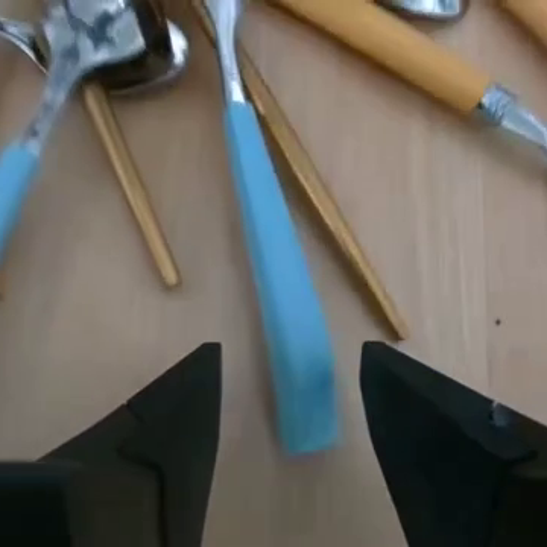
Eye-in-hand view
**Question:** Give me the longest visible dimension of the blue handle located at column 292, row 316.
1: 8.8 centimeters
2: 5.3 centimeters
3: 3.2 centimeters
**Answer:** 1

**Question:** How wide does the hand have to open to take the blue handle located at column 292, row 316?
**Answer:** 1.3 centimeters

